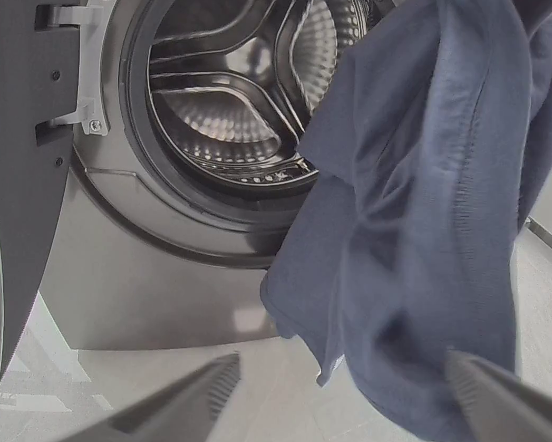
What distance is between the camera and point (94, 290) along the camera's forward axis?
1.125ft

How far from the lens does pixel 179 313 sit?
1.365ft

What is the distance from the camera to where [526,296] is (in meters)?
0.891

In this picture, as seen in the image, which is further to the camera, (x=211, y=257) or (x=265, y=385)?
(x=265, y=385)

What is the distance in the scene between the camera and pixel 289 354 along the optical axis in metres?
0.541

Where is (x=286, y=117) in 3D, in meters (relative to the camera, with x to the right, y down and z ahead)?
(0.016, -0.222, 0.566)

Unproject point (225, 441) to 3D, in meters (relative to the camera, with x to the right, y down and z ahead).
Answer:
(-0.100, 0.358, 0.380)

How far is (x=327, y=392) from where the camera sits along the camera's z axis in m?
0.484

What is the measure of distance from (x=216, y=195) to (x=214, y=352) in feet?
1.090

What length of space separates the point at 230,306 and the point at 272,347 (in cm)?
17.9

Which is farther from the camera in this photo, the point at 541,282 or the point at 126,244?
the point at 541,282

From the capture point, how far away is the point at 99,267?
322mm

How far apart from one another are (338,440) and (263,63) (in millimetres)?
716

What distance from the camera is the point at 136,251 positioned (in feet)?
1.060

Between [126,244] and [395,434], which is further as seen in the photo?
[395,434]

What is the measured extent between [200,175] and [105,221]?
0.125 meters

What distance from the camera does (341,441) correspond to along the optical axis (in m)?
0.402
